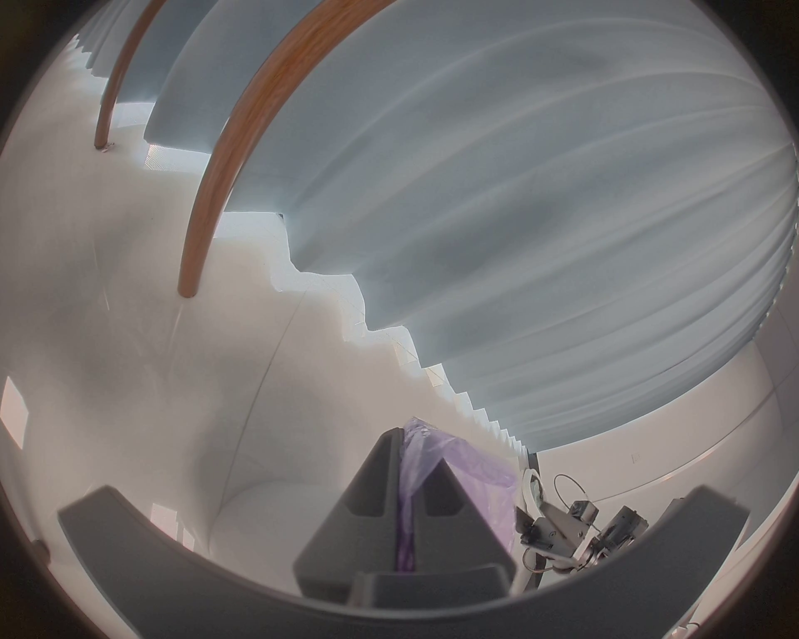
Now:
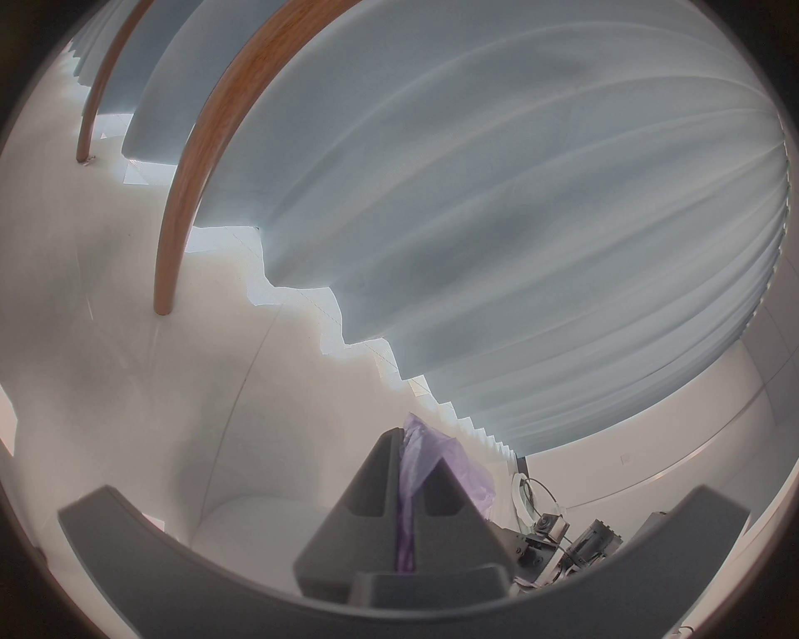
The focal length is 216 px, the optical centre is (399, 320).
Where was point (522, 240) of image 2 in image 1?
[546, 228]
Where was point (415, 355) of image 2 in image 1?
[435, 343]
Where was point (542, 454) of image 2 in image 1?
[553, 451]
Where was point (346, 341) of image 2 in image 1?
[369, 328]
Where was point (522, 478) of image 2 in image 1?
[533, 474]
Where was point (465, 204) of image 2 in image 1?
[489, 192]
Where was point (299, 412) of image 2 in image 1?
[322, 397]
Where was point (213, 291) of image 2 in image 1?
[238, 276]
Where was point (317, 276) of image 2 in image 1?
[341, 263]
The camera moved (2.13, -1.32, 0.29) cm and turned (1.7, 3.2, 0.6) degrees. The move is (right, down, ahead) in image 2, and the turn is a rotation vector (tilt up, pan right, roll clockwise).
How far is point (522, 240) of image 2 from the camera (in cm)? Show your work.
Same point in image 1: (546, 228)
Lens distortion: too large to triangulate
Depth ≈ 29.5 cm
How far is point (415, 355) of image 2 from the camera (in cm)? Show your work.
Same point in image 1: (435, 343)
Lens distortion: small
Without the rotation = (435, 343) rotated by (-1.7, -3.2, -0.6) degrees = (423, 349)
Shift in x = 423 - 415 = 8 px, too small to triangulate
Depth ≈ 56.3 cm
